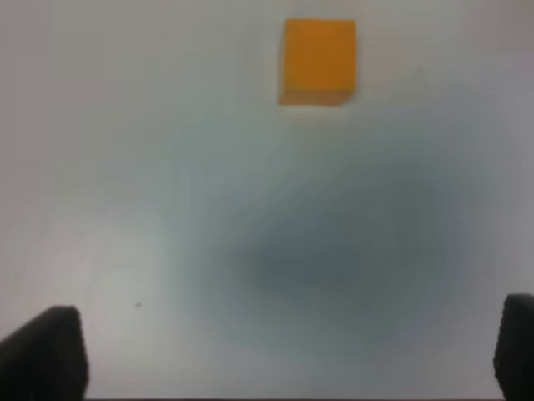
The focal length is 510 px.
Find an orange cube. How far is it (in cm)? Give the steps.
Pixel: (318, 62)
Edges: (317, 104), (319, 20)
Span in the image = √((319 − 317)² + (104 − 20)²) = 84 px
True span ≈ 4.9 cm
Depth = focal length × true span / span in the image = 510 × 4.9 / 84 = 29.8 cm
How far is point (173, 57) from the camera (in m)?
0.325
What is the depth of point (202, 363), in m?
0.307
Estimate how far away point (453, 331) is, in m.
0.320
